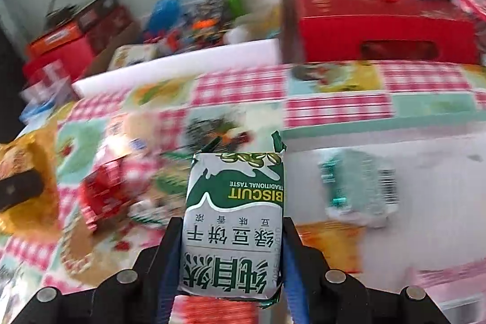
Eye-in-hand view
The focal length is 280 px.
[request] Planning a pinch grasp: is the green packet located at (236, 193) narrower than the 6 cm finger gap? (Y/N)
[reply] Y.
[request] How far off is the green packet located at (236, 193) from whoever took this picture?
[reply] ~11.0 cm.
